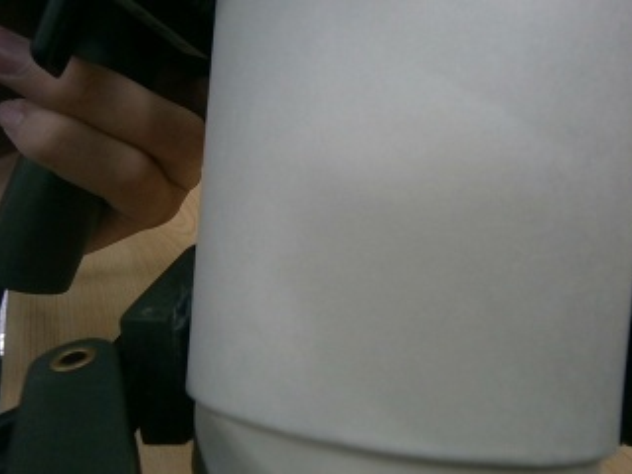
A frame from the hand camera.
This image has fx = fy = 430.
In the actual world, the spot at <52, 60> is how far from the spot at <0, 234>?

2.2 in.

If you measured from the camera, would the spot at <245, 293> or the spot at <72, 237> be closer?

The spot at <245, 293>.

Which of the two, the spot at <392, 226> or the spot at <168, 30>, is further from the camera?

The spot at <168, 30>.

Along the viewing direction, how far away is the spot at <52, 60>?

3.5 in.

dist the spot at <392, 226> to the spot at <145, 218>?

4.0 in.

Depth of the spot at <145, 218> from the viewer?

5.3 in.

